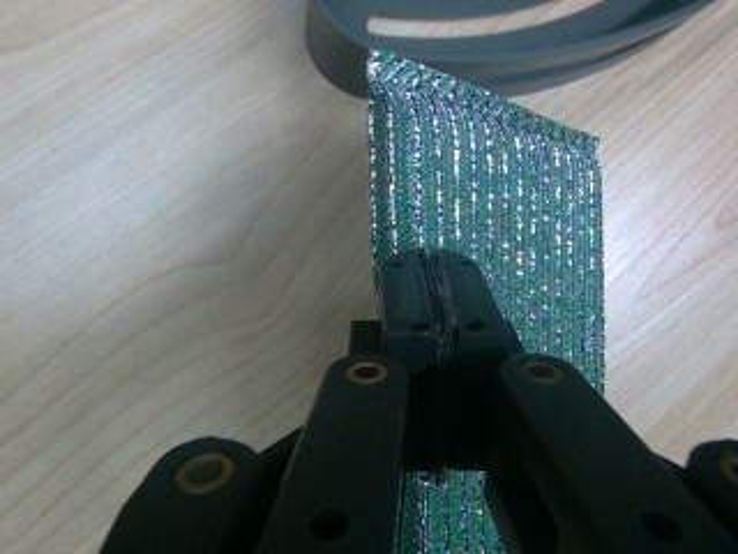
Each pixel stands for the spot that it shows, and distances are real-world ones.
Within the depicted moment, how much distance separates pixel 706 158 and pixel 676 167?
15 mm

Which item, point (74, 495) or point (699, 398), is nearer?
point (74, 495)

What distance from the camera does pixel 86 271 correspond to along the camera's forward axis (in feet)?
0.603

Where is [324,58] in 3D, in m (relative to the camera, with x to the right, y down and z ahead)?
(-0.017, -0.083, 0.191)

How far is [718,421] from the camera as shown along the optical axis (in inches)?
8.40

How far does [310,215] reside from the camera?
19.4cm

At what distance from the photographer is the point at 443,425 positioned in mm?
83

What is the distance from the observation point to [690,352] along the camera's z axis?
21.2cm

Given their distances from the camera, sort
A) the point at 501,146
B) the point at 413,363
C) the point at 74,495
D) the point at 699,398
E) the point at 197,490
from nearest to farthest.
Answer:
the point at 197,490 → the point at 413,363 → the point at 501,146 → the point at 74,495 → the point at 699,398

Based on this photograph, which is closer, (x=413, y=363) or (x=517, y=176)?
(x=413, y=363)

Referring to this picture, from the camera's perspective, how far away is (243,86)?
0.192 metres

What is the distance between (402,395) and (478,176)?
0.093 metres

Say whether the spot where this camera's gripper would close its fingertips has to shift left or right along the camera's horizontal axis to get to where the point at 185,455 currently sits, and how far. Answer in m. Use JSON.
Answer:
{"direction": "left", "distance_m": 0.034}

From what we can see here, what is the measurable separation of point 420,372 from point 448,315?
0.48 inches

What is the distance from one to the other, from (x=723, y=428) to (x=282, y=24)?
0.250 m

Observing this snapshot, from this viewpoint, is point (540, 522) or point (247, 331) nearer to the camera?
point (540, 522)

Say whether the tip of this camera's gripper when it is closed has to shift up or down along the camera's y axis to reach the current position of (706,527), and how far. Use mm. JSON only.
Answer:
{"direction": "down", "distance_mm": 16}

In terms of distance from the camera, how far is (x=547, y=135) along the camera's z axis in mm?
169

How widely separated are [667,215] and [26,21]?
0.263m

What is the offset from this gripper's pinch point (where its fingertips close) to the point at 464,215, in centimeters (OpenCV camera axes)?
(1.5, -2.5, 2.8)

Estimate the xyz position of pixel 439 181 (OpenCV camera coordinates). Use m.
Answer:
(0.019, -0.026, 0.135)

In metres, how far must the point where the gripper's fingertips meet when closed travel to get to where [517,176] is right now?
0.070

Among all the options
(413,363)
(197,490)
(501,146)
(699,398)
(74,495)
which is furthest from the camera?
(699,398)

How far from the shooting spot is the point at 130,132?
18.7cm

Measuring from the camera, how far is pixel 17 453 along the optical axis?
0.180 metres

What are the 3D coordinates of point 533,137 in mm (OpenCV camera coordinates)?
(55, -46, 165)

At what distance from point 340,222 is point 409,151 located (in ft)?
0.233
